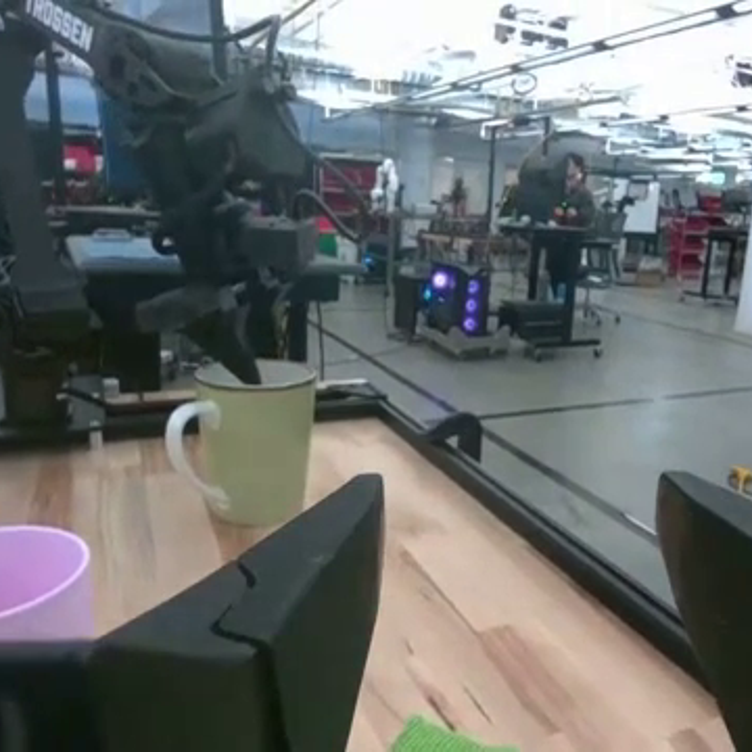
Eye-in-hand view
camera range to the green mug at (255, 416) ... 51 cm
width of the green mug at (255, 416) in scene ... 11 cm
